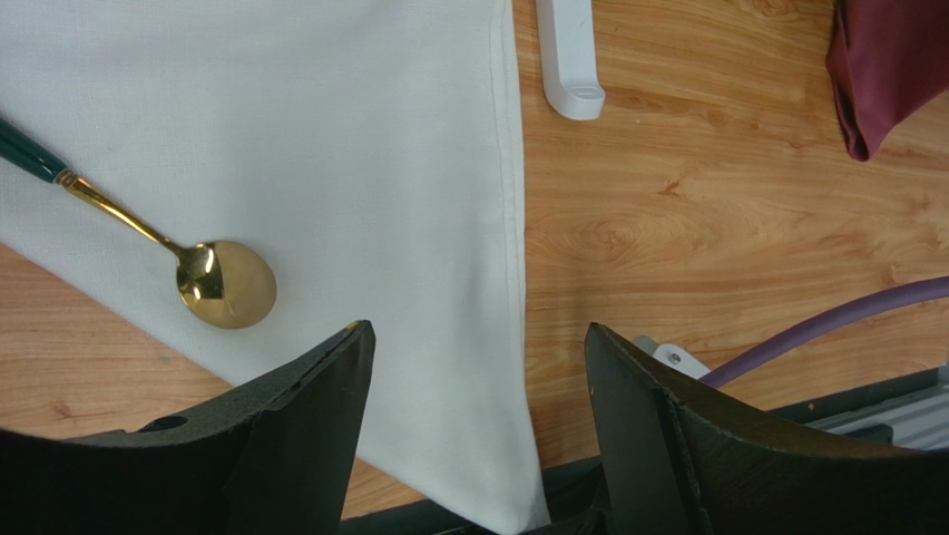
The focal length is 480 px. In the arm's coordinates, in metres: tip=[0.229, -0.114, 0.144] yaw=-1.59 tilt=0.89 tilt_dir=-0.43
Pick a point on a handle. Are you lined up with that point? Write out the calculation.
Handle: at (38, 167)
Going straight down, the gripper lands at: (372, 284)
Error right in the picture: about -0.143 m
Error up in the picture: about 0.056 m
Picture right, in the arm's axes = (cos(yaw), sin(yaw)) = (cos(-1.59), sin(-1.59)) = (-0.019, -1.000)
Picture up, in the arm's axes = (-sin(yaw), cos(yaw)) = (1.000, -0.019)
Move = error right * picture right + error up * picture up = -0.143 * (-0.019, -1.000) + 0.056 * (1.000, -0.019) = (0.059, 0.142) m
Goal = tip + move = (0.229, -0.114) + (0.059, 0.142) = (0.288, 0.028) m
Distance to move = sqrt(0.059^2 + 0.142^2) = 0.154 m
Lined up (within 0.02 m)? 0.154 >= 0.02, so no
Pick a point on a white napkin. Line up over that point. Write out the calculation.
White napkin: at (294, 127)
Going straight down, the gripper lands at: (372, 284)
Error right in the picture: about -0.041 m
Error up in the picture: about 0.083 m
Picture right, in the arm's axes = (cos(yaw), sin(yaw)) = (cos(-1.59), sin(-1.59)) = (-0.019, -1.000)
Picture up, in the arm's axes = (-sin(yaw), cos(yaw)) = (1.000, -0.019)
Move = error right * picture right + error up * picture up = -0.041 * (-0.019, -1.000) + 0.083 * (1.000, -0.019) = (0.084, 0.039) m
Goal = tip + move = (0.229, -0.114) + (0.084, 0.039) = (0.313, -0.075) m
Distance to move = sqrt(0.084^2 + 0.039^2) = 0.093 m
Lined up before the move (within 0.02 m)? 0.093 >= 0.02, so no
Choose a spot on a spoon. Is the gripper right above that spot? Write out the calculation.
Spoon: at (225, 275)
Going straight down, the gripper lands at: (372, 284)
Error right in the picture: about -0.074 m
Error up in the picture: about 0.010 m
Picture right, in the arm's axes = (cos(yaw), sin(yaw)) = (cos(-1.59), sin(-1.59)) = (-0.019, -1.000)
Picture up, in the arm's axes = (-sin(yaw), cos(yaw)) = (1.000, -0.019)
Move = error right * picture right + error up * picture up = -0.074 * (-0.019, -1.000) + 0.010 * (1.000, -0.019) = (0.011, 0.074) m
Goal = tip + move = (0.229, -0.114) + (0.011, 0.074) = (0.240, -0.040) m
Distance to move = sqrt(0.011^2 + 0.074^2) = 0.075 m
Lined up (within 0.02 m)? 0.075 >= 0.02, so no
